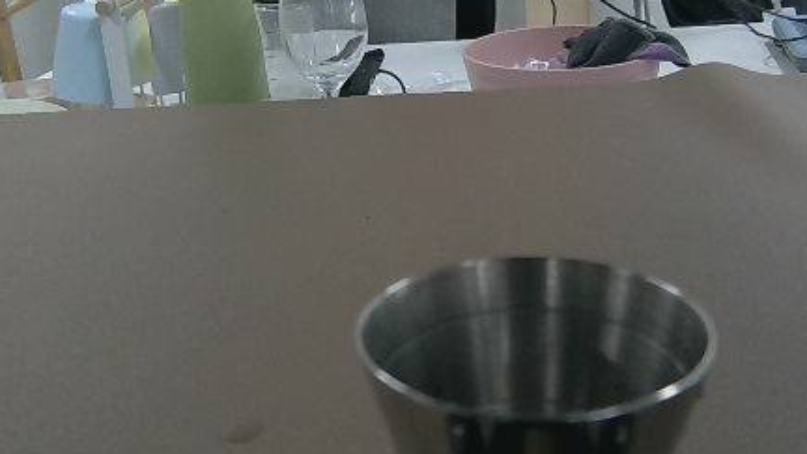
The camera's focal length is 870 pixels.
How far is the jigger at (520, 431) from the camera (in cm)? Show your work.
Actual span ~ 4.4 cm
Edge pixels: (389, 431), (680, 431)
Apparent span = 680 - 389 = 291 px
Distance = focal length * actual span / apparent span = 870 * 4.4 / 291 = 13.2 cm
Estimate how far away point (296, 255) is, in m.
0.424
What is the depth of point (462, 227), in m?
0.444
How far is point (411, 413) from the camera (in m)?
0.128
